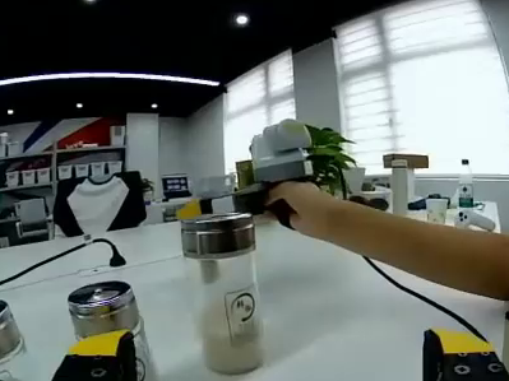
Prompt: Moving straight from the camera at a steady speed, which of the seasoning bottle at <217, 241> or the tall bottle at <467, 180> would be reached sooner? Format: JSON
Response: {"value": "the seasoning bottle"}

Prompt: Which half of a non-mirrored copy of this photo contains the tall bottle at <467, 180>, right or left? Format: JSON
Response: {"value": "right"}

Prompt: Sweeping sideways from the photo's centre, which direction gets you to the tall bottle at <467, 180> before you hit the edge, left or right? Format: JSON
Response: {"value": "right"}

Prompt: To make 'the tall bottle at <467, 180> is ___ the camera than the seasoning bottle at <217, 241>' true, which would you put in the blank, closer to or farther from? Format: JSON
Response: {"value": "farther from"}

